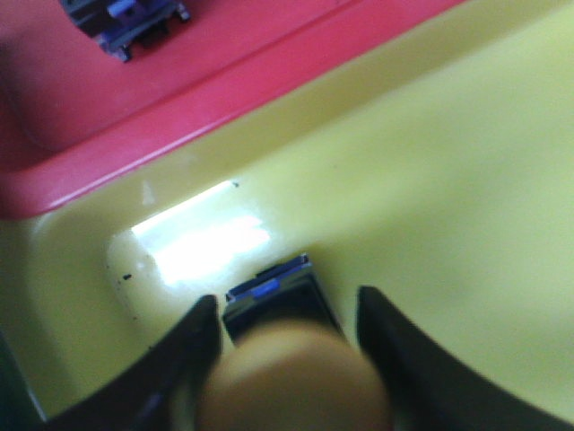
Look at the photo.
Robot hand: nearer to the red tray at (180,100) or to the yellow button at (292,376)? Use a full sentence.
Looking at the red tray at (180,100) and the yellow button at (292,376), the one closer to the robot's fingers is the yellow button.

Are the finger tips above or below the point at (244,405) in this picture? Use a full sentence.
The finger tips appear above the point at (244,405) in the picture.

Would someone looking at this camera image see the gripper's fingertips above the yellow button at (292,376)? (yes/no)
Yes.

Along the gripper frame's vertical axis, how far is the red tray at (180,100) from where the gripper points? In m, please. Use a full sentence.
In gripper coordinates, the vertical correction needed to align with the red tray at (180,100) is 0.054 m up.

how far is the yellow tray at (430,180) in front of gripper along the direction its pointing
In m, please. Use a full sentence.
The approach-axis offset between the TCP and the yellow tray at (430,180) is 0.057 m.

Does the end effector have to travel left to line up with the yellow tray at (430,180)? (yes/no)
no

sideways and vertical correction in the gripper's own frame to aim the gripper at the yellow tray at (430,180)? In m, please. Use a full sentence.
The sideways and vertical offset from the gripper's axis to the yellow tray at (430,180) is 0.050 m right and 0.022 m up.

